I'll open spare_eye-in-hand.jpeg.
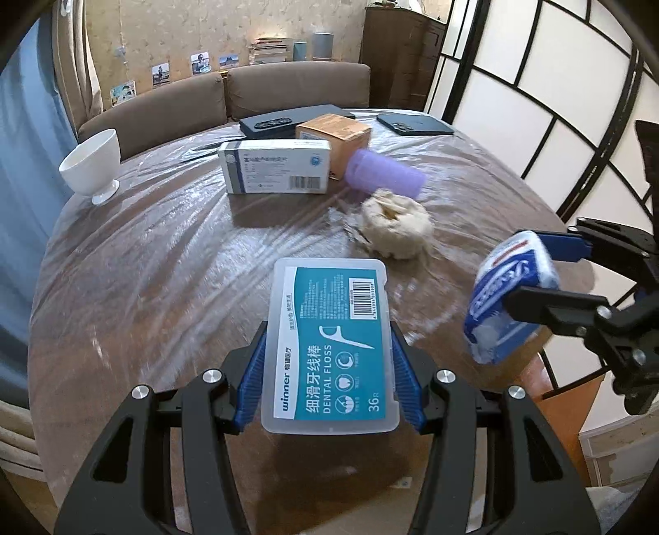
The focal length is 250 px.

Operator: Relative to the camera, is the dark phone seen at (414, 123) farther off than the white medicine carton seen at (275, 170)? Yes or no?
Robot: yes
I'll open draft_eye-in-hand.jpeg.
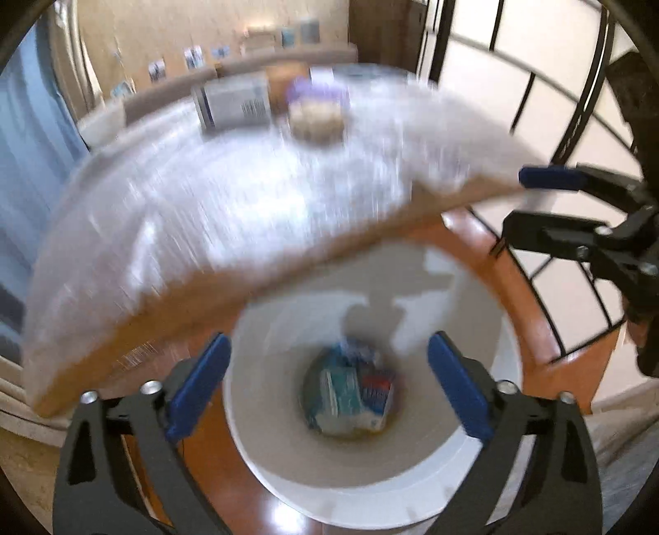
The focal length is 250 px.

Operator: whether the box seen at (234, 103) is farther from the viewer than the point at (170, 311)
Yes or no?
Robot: yes
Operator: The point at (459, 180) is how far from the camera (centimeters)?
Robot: ~17.1cm
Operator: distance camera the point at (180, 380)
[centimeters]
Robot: ~7.1cm
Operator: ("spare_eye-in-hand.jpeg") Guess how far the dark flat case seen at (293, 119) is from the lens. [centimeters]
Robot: ~27.8cm
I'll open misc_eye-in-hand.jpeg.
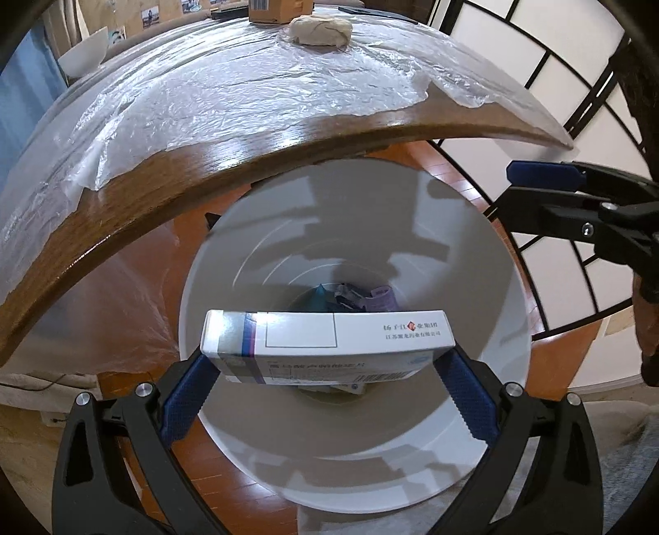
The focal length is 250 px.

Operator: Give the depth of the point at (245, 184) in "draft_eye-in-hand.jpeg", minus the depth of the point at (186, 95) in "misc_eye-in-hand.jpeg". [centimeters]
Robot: 6.7cm
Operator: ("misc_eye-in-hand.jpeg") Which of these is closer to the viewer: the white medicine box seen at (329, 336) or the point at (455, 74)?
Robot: the white medicine box seen at (329, 336)
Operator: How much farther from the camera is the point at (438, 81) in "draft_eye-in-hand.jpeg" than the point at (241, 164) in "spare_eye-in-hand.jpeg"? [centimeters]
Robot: 66.7cm
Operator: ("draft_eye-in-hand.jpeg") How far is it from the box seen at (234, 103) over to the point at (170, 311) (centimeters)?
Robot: ~23.3cm
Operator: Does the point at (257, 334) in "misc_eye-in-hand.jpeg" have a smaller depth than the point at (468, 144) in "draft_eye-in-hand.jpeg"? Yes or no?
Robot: yes
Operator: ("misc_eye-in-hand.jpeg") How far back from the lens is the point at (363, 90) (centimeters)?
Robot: ~10.7cm
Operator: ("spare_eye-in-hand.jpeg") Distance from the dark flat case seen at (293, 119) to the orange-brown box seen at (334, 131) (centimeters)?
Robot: ~11.4cm
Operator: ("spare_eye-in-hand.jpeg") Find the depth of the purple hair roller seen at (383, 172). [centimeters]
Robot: ~19.8cm
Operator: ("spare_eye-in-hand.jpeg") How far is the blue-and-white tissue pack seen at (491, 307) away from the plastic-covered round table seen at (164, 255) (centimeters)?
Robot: ~21.2cm
